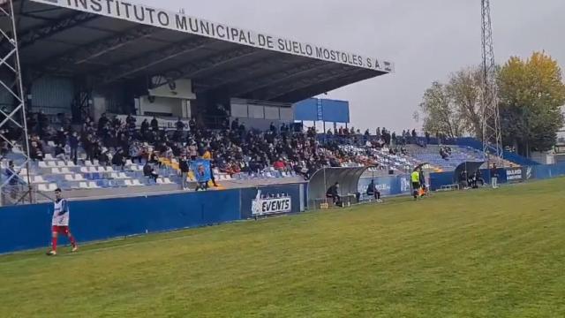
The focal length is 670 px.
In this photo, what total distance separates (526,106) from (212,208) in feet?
206

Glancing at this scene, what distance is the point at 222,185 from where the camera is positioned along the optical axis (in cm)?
3572

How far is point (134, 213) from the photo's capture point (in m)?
22.9

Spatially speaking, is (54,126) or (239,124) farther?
(239,124)

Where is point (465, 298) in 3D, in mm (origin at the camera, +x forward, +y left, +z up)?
(8227, -2245, -1704)

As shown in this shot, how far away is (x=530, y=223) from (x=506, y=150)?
2524 inches

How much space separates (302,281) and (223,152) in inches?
1203

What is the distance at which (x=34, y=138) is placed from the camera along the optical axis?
29906 mm

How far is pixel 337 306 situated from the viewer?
813 cm

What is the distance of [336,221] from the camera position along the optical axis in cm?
2333

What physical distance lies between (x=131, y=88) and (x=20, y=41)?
38.3 ft

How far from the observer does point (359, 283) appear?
9688 millimetres

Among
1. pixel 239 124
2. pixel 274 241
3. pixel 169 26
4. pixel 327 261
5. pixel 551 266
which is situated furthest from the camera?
pixel 239 124

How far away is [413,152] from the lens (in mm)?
59156

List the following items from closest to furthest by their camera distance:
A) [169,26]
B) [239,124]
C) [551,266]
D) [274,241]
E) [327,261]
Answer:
[551,266] < [327,261] < [274,241] < [169,26] < [239,124]

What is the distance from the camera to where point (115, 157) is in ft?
106

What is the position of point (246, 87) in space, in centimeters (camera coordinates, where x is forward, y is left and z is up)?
(5019, 267, 538)

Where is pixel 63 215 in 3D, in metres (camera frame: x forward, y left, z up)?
(18.55, 6.06, -1.57)

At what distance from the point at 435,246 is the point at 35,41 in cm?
2387

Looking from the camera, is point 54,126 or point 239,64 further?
point 239,64

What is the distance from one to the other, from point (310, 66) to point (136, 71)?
12.5 meters

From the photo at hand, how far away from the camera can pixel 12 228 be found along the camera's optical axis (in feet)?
63.2
